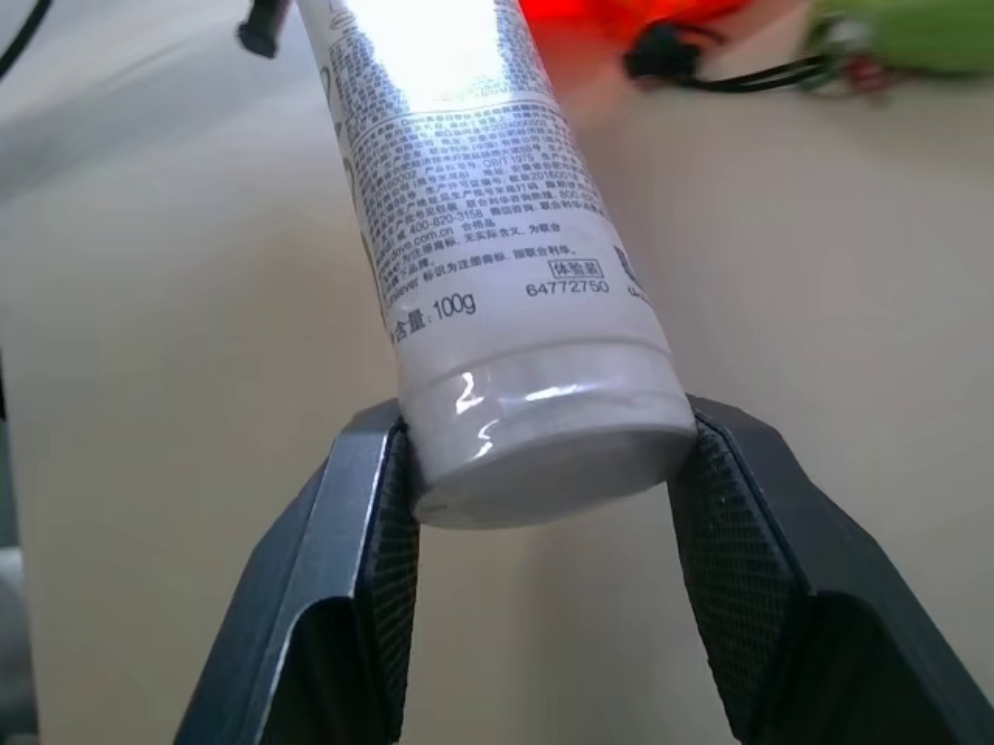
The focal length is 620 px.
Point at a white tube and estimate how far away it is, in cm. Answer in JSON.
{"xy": [544, 402], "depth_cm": 7.2}
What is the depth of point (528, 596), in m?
0.084
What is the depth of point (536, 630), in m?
0.082
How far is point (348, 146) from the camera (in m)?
0.107
